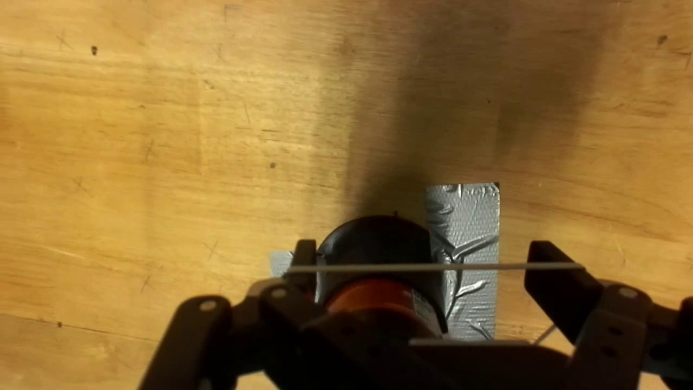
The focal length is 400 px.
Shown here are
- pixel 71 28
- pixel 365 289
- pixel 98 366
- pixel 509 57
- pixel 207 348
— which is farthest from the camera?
pixel 98 366

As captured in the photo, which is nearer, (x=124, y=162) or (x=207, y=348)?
(x=207, y=348)

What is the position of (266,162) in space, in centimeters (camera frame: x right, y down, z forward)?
(-5.8, -2.4, 27.9)

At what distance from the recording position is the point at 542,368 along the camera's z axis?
0.289 ft

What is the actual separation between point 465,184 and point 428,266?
6.1 cm

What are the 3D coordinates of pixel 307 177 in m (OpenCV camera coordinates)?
(-0.029, -0.014, 0.278)

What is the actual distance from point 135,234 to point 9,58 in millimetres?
148

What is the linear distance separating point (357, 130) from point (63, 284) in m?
0.275

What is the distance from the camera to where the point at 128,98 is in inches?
10.91

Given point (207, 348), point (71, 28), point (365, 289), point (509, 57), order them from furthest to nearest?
1. point (71, 28)
2. point (509, 57)
3. point (365, 289)
4. point (207, 348)

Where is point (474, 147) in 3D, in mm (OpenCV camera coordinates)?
(82, -32, 260)

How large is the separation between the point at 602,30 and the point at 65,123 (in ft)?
1.181

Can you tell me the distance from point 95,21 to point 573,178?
331 millimetres

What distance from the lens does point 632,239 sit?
0.264 metres

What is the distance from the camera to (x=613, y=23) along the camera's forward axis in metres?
0.231

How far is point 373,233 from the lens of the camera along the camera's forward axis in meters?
0.269

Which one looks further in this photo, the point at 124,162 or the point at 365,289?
the point at 124,162

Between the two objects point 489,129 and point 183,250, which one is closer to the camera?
point 489,129

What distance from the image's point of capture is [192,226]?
299mm

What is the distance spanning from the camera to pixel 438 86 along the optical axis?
252mm

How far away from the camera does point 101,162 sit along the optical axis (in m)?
0.293

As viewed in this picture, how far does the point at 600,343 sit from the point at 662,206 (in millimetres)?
225

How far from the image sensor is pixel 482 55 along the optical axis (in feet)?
0.799
